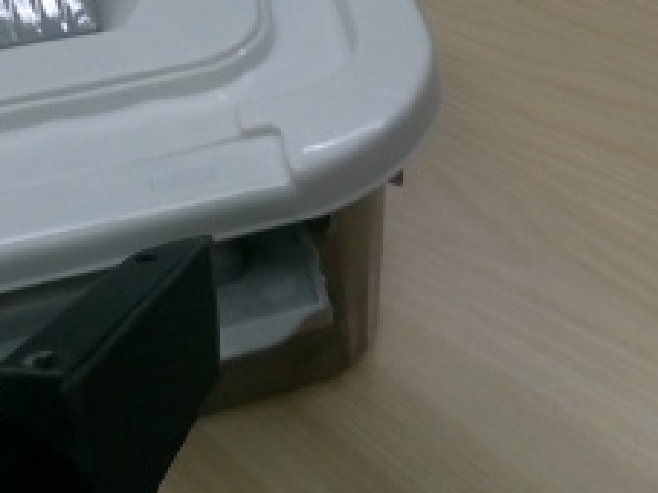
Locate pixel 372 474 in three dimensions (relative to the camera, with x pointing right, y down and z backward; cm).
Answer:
(1.5, 7.6, -21.4)

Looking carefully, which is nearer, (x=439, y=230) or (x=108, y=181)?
(x=108, y=181)

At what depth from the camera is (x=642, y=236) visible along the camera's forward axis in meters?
0.256

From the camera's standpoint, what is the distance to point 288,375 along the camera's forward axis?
0.745ft

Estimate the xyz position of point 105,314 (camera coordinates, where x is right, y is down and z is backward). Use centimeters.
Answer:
(-2.5, 0.8, -7.5)

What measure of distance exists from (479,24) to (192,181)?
0.942 ft

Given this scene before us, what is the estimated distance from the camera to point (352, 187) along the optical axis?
123mm

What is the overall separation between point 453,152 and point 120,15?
0.179 m

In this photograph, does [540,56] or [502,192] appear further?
[540,56]

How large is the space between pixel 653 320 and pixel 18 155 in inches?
8.57

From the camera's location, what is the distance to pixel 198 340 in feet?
0.292

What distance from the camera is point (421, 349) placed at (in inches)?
9.40

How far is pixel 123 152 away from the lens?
133mm

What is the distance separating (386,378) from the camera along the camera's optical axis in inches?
9.21

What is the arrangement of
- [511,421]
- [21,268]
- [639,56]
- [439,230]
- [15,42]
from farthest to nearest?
[639,56] → [439,230] → [511,421] → [15,42] → [21,268]

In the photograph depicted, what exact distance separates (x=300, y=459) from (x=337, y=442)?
1.4cm

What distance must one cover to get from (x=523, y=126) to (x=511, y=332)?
11.7 centimetres

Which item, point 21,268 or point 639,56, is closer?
point 21,268

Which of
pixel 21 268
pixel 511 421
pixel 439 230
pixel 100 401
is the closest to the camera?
pixel 100 401

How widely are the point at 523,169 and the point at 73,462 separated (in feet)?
0.838

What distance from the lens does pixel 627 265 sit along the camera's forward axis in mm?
249

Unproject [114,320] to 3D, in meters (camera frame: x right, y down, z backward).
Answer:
(-0.023, 0.008, -0.073)

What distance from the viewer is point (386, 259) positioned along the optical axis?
265mm
